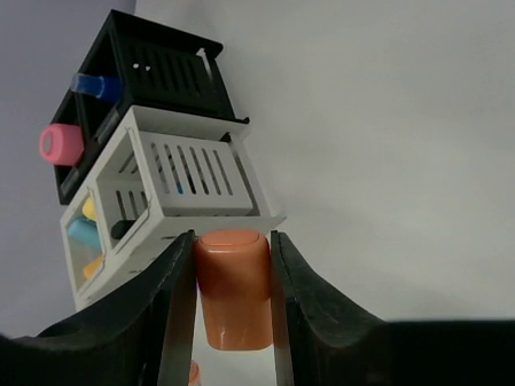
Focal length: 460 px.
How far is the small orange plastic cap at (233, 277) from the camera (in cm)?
15.3
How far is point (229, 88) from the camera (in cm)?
48.2
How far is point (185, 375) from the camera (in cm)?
10.9
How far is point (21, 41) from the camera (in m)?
0.591
